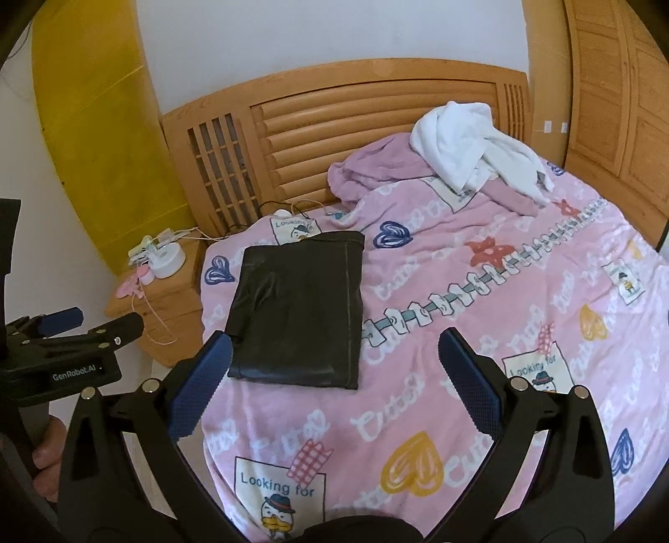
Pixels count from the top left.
> The spot at <325, 287> vs the spot at <202, 93>, which is nearer the lens?
The spot at <325, 287>.
> depth from camera for the spot at <475, 174>
~34.3 cm.
> The spot at <508, 292> is how far from the camera?
~22.1 cm.
> Determine whether the spot at <444, 412> is located at a distance greater than 9 cm from the camera. Write 1 for yes and 0 for no.
1
> I want to know how far the spot at <365, 176> is from the camera.
~36.3 cm.
> Where along the depth axis is the spot at <149, 80>, counting from the camera?
~28.2 cm.
> I'm wondering how far the spot at <508, 292> is from the spot at <325, 287>.
~19.4 cm.
